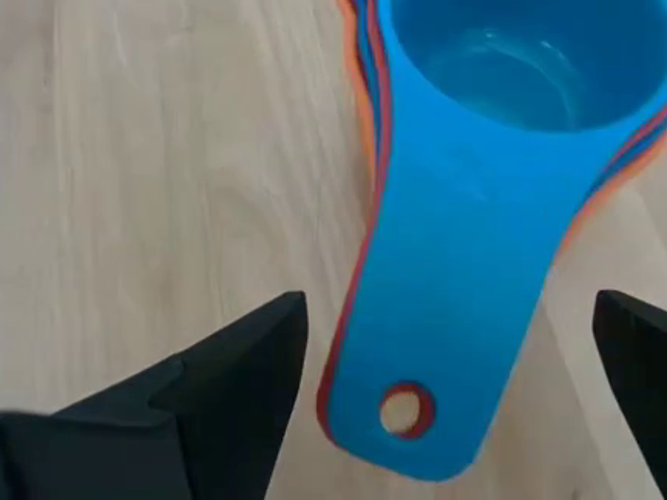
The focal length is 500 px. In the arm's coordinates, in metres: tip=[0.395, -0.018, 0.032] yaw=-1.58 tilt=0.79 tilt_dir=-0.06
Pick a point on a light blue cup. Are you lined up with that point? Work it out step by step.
Light blue cup: at (533, 31)
Where the gripper would land, going straight down: (448, 309)
Gap right in the picture ≈ 0.024 m
Gap up in the picture ≈ 0.071 m
Picture right, in the arm's axes = (cos(yaw), sin(yaw)) = (cos(-1.58), sin(-1.58)) = (-0.009, -1.000)
Picture up, in the arm's axes = (-sin(yaw), cos(yaw)) = (1.000, -0.009)
Move = gap right × picture right + gap up × picture up = 0.024 × (-0.009, -1.000) + 0.071 × (1.000, -0.009) = (0.071, -0.025) m
Target = tip + move = (0.395, -0.018) + (0.071, -0.025) = (0.466, -0.043) m
Distance to move = √(0.071² + (-0.025)²) = 0.075 m
Lined up (within 0.02 m)? 0.075 ≥ 0.02, so no
